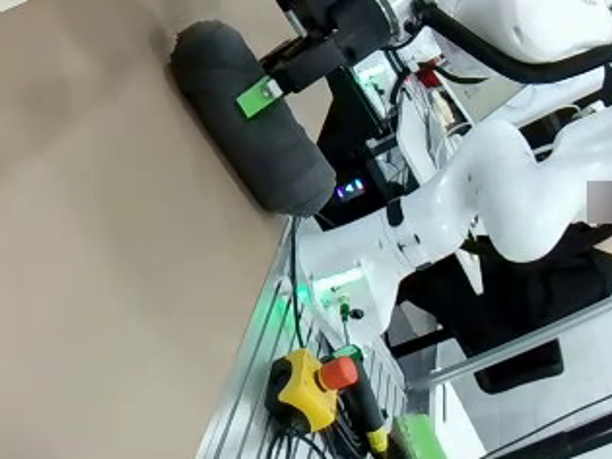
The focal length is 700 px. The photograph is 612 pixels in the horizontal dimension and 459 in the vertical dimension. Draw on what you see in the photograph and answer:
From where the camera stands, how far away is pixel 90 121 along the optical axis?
1.618 feet

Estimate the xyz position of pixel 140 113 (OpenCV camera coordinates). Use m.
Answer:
(-0.135, -0.096, 0.566)

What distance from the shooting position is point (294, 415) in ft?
2.769

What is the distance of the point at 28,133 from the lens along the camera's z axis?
421mm

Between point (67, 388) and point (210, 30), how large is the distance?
1.310 feet

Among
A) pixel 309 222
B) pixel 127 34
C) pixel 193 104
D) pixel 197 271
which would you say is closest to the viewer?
pixel 197 271

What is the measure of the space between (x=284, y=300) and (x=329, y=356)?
110 millimetres

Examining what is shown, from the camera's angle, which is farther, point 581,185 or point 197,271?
point 581,185

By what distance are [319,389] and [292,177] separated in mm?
303

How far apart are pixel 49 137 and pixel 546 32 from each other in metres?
0.449

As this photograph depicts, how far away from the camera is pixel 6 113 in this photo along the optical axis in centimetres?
40.9

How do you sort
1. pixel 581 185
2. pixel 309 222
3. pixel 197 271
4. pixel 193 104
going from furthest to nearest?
pixel 309 222 > pixel 581 185 > pixel 193 104 > pixel 197 271

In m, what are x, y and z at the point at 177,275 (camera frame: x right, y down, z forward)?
(-0.093, 0.033, 0.508)

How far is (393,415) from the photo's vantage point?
1.203 m

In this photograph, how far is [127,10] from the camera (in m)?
0.627

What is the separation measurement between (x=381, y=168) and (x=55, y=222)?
2.034 m

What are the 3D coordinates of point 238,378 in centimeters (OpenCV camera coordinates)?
(-7.7, 17.4, 81.1)

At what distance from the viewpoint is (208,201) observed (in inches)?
23.88

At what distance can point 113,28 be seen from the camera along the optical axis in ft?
1.924

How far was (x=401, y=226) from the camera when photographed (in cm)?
104.6

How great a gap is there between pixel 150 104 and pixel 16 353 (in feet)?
0.997

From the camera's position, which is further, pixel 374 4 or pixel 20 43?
pixel 374 4
